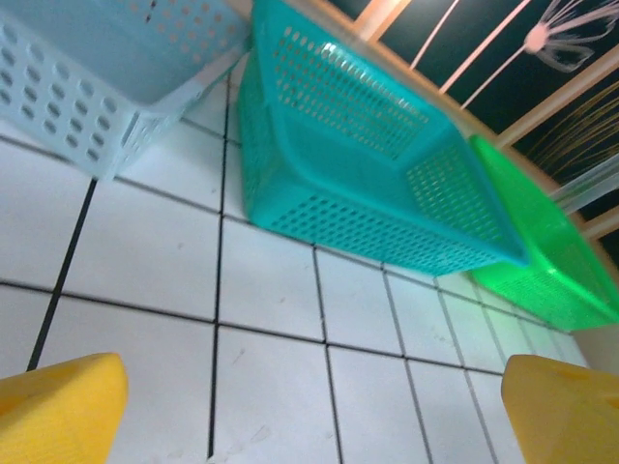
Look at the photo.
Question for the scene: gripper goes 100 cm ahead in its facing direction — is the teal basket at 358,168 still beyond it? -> Nope.
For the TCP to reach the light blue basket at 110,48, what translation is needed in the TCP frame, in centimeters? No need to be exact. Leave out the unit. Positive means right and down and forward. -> (-18, -7, +32)
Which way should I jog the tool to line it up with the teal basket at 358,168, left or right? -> right
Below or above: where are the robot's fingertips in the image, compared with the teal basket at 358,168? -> Below.
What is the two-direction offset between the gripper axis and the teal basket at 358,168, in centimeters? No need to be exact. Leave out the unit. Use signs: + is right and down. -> (+6, +8)
